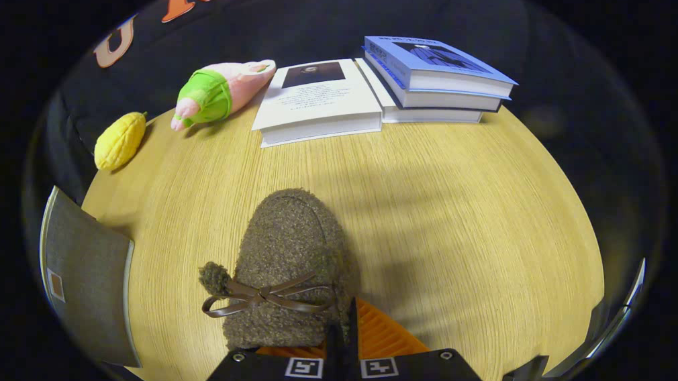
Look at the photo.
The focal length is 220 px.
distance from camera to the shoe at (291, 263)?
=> The distance between the lens and the shoe at (291, 263) is 123 millimeters.
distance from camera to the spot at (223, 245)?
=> The distance between the lens and the spot at (223, 245) is 209 millimeters.
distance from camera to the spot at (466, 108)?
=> The distance between the lens and the spot at (466, 108) is 263 millimeters.
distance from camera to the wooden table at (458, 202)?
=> The distance between the lens and the wooden table at (458, 202) is 209 millimeters.
